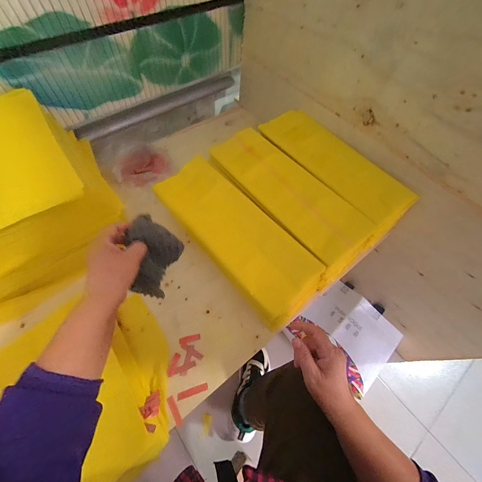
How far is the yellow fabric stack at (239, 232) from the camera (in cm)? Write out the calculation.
Edges: (174, 174), (305, 304)
Real size ≈ 37.9 cm
Size in pixels = √((305 - 174)² + (304 - 174)²) = 185 px
Focal length ≈ 230 px
Depth = focal length × real size / size in pixels = 230 × 37.9 / 185 = 47.1 cm
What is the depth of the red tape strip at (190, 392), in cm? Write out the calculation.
Edges: (176, 398), (208, 386)
Real size ≈ 5.8 cm
Size in pixels = √((208 - 176)² + (398 - 386)²) = 34 px
Depth = focal length × real size / size in pixels = 230 × 5.8 / 34 = 39.2 cm
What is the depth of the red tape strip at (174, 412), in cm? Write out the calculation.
Edges: (169, 396), (180, 425)
Real size ≈ 5.1 cm
Size in pixels = √((180 - 169)² + (425 - 396)²) = 31 px
Depth = focal length × real size / size in pixels = 230 × 5.1 / 31 = 37.8 cm
